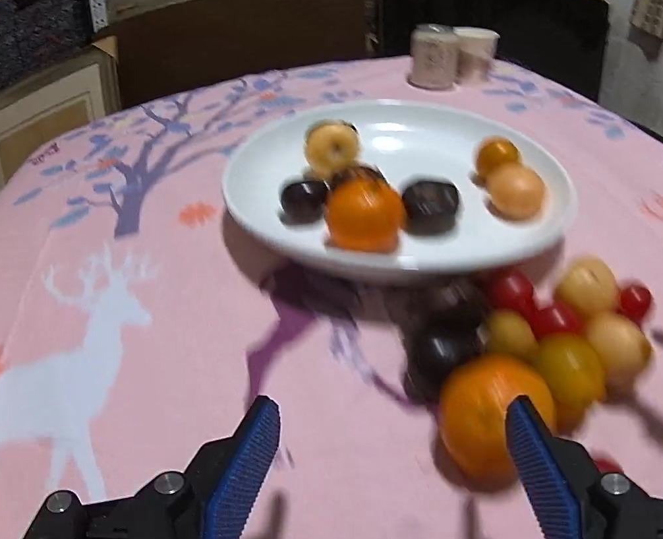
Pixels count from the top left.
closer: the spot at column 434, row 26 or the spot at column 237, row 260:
The spot at column 237, row 260.
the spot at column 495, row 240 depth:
24.8 centimetres.
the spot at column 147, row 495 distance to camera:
7.0 centimetres.
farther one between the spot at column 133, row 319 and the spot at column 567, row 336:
The spot at column 133, row 319.
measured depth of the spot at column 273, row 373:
19.6 centimetres.
